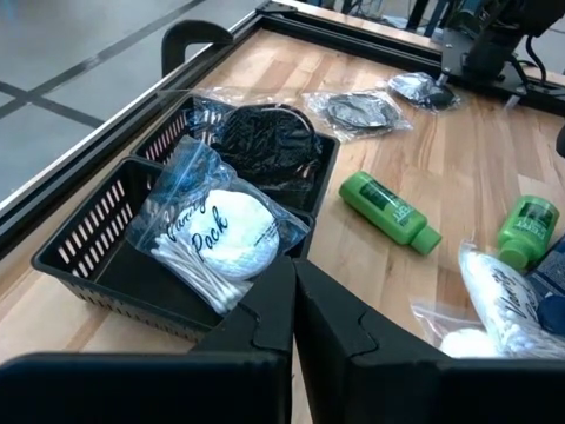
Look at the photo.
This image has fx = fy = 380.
The depth offset of the black tray at <100, 254> relative to point <12, 322> is 3.8 cm.
For point <127, 66> versus point <278, 226>, the deeper object is point <127, 66>.
Depth comparison of point <338, 365> and point <220, 63>: the farther is point <220, 63>.
Between point <504, 53> and point <51, 21>, the more distant from the lens is point <51, 21>.
